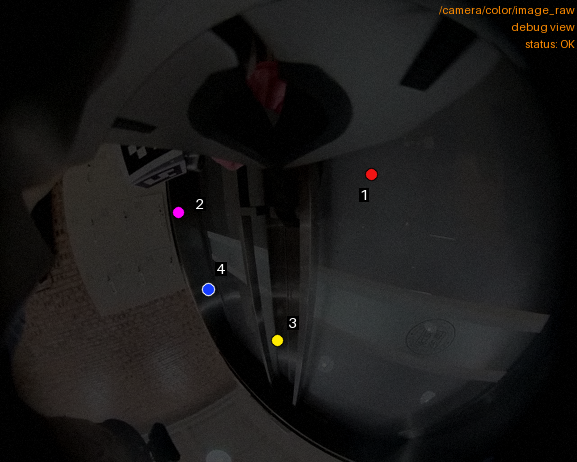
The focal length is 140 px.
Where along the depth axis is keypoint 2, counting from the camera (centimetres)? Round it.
It's roughly 84 centimeters from the lens.
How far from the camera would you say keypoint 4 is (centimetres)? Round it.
Around 107 centimeters.
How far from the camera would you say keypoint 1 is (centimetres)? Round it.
About 23 centimeters from the camera.
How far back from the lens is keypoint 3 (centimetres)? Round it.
It's roughly 60 centimeters from the lens.
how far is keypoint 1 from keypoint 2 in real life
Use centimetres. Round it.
Estimated: 111 centimeters.
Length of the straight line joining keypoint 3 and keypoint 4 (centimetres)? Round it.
Close to 79 centimeters.
